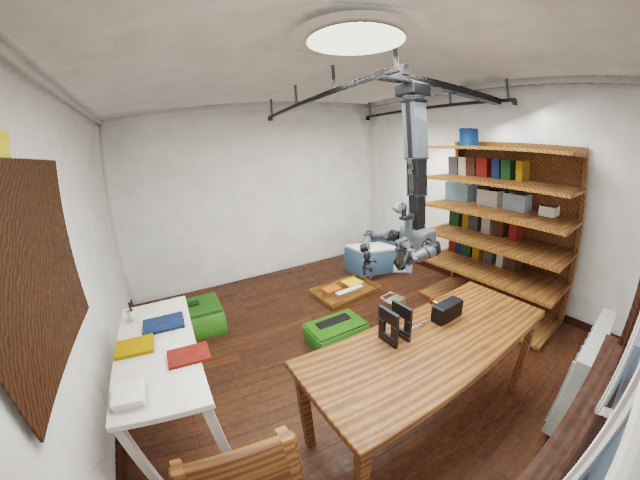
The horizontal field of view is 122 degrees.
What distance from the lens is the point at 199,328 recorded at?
9.837ft

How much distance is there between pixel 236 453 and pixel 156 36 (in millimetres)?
2094

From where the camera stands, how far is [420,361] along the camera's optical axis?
1.443 m

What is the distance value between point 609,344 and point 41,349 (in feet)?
9.331

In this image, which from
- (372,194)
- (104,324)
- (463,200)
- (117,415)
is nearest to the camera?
(117,415)

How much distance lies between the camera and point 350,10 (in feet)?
4.548

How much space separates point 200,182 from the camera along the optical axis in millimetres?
4013

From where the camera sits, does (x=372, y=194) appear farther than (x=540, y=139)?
Yes

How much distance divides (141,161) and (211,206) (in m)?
1.224

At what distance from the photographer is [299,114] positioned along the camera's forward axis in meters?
4.492

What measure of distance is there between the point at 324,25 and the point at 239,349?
2899 mm

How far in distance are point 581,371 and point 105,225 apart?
477.2cm

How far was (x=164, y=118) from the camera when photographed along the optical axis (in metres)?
3.543

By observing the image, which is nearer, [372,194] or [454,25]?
[454,25]

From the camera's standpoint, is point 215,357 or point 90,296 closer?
point 90,296

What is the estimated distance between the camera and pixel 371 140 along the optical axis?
5.178 meters

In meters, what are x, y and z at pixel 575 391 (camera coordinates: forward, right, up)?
(1.183, 1.532, -0.908)

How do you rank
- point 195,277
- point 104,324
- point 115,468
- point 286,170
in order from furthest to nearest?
1. point 286,170
2. point 195,277
3. point 104,324
4. point 115,468

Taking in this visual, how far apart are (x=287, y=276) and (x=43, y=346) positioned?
12.416 ft

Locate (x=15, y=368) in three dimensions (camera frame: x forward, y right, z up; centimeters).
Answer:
(68.3, -122.4, -51.6)

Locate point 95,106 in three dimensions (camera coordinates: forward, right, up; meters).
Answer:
(2.411, -2.436, 1.449)

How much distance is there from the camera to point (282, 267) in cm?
495.4

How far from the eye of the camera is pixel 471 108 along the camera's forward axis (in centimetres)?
326.0
